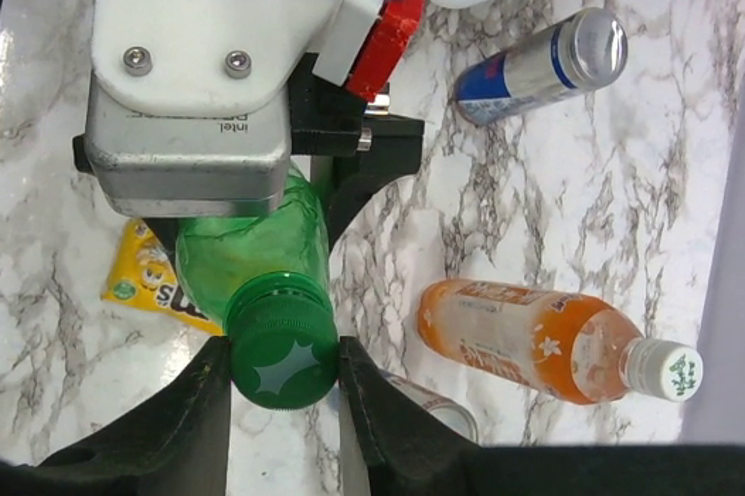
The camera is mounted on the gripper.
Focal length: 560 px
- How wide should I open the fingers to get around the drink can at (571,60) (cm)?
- 4.9 centimetres
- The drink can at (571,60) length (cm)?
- 13.9 centimetres
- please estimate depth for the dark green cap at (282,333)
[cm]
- 13.5 centimetres
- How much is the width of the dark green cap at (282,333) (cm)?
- 2.6 centimetres
